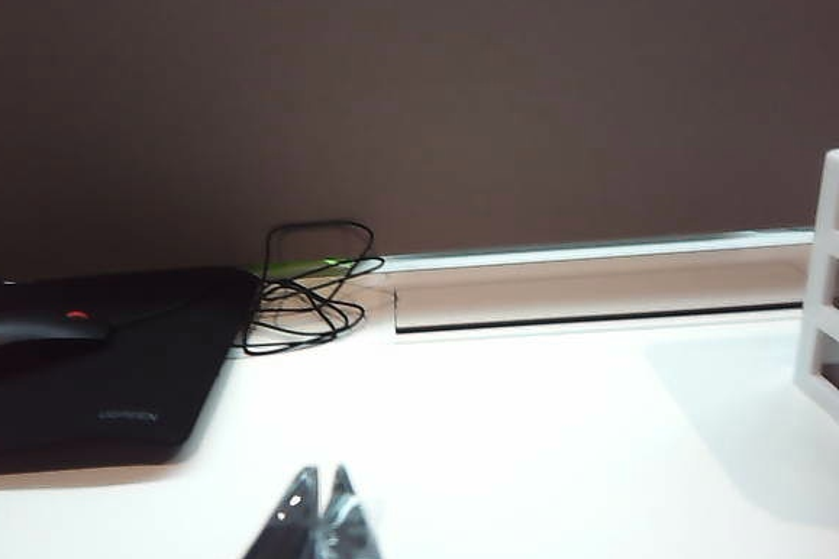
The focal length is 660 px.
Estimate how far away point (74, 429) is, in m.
0.41
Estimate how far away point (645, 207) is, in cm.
64.0
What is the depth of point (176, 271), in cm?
66.0
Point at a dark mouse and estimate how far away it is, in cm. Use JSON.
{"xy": [13, 343], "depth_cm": 49.0}
